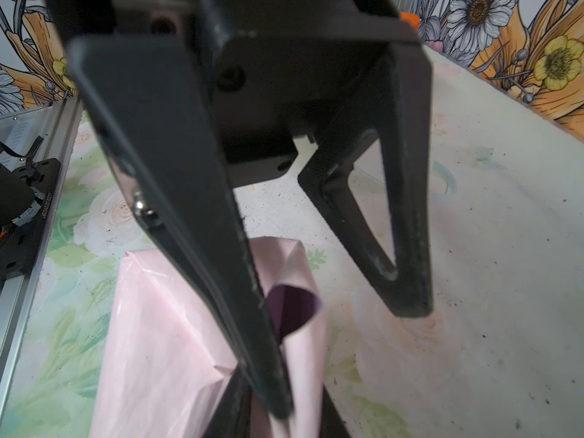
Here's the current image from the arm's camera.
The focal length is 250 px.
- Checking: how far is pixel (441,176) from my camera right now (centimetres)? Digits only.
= 33.3
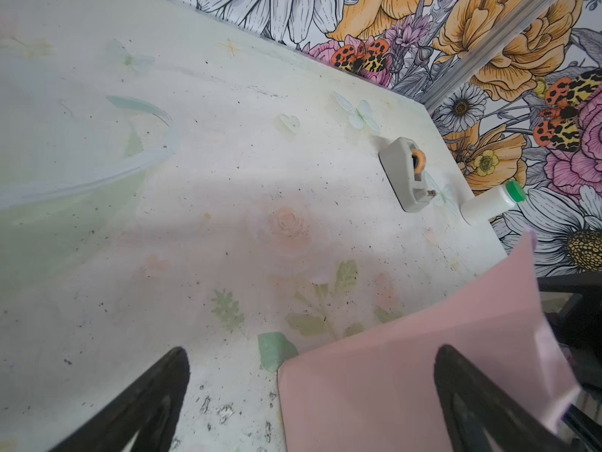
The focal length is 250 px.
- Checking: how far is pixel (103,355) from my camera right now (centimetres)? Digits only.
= 17.5
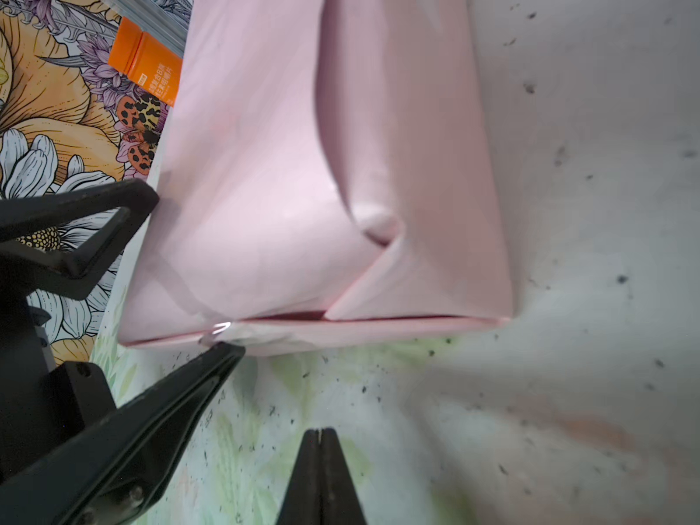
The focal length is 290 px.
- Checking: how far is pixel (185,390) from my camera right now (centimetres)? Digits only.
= 8.8
